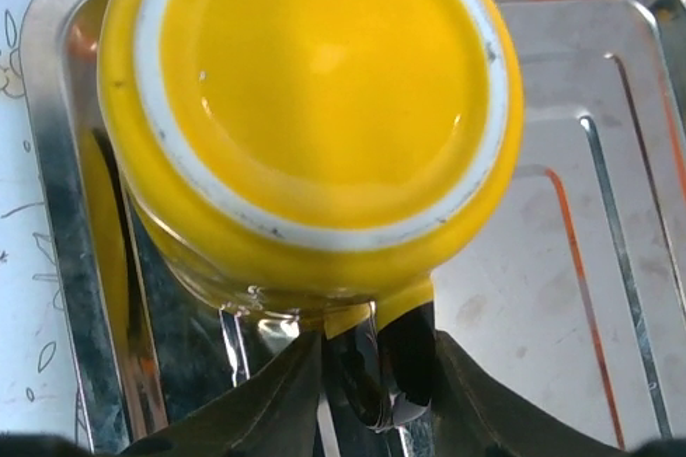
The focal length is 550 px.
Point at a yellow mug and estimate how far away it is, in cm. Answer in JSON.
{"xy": [313, 100], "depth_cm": 9.9}
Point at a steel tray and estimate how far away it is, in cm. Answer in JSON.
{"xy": [616, 292], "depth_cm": 21.4}
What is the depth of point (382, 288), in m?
0.104
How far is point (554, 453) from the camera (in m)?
0.069
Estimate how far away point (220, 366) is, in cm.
17.0
